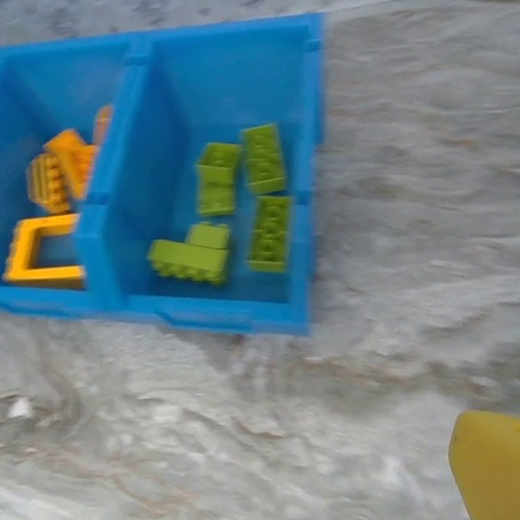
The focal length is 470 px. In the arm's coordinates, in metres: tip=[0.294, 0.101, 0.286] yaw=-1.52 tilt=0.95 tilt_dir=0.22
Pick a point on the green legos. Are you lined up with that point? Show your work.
Green legos: pixel (268, 233)
Going straight down, the gripper lands at: (315, 489)
Offset right in the picture: about -0.016 m
Offset up in the picture: about 0.198 m
Picture right, in the arm's axes = (cos(yaw), sin(yaw)) = (cos(-1.52), sin(-1.52)) = (0.051, -0.999)
Picture up, in the arm's axes = (-sin(yaw), cos(yaw)) = (0.999, 0.051)
Move = offset right * picture right + offset up * picture up = -0.016 * (0.051, -0.999) + 0.198 * (0.999, 0.051) = (0.197, 0.026) m
New position = tip + move = (0.294, 0.101) + (0.197, 0.026) = (0.491, 0.127) m
Length of the move = sqrt(0.197^2 + 0.026^2) = 0.199 m
Lined up (within 0.02 m)? 0.199 >= 0.02, so no
